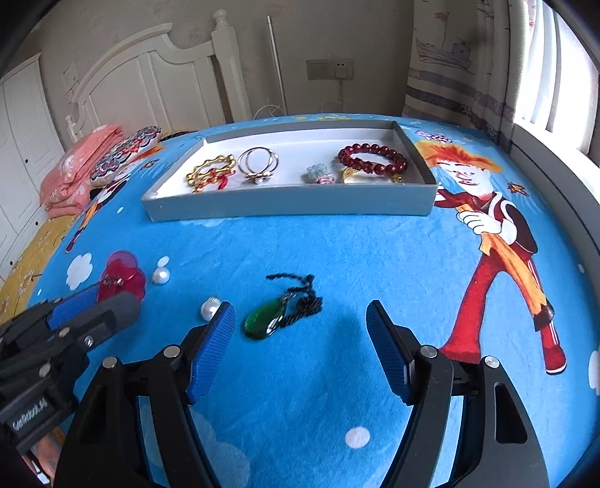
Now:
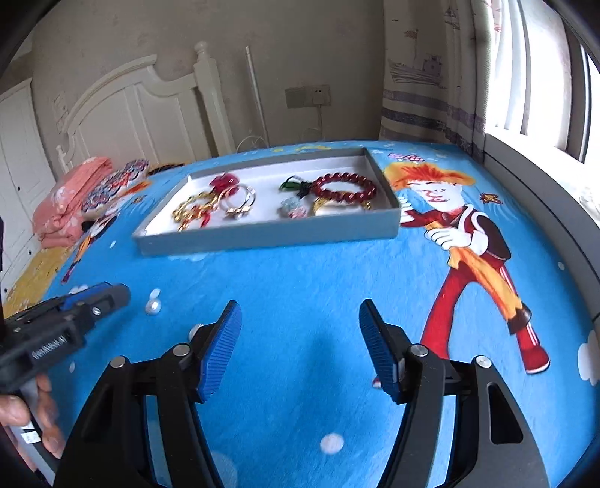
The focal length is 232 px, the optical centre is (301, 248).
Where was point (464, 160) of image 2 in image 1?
[491, 147]
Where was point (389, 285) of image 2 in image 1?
[423, 265]
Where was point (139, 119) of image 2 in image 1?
[152, 87]
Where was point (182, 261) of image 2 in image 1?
[195, 226]
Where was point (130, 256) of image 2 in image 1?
[138, 222]
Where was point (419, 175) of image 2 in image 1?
[447, 156]
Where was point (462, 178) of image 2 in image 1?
[490, 165]
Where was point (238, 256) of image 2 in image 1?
[259, 222]
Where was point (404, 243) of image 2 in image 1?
[437, 222]
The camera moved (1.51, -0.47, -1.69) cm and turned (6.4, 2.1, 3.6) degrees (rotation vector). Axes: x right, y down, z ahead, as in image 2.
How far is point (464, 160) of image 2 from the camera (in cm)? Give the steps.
Same point in image 1: (491, 147)
Lens distortion: too large to triangulate
Depth ≈ 32.3 cm
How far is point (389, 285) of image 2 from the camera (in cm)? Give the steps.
Same point in image 1: (423, 265)
Lens distortion: too large to triangulate
Depth ≈ 16.7 cm
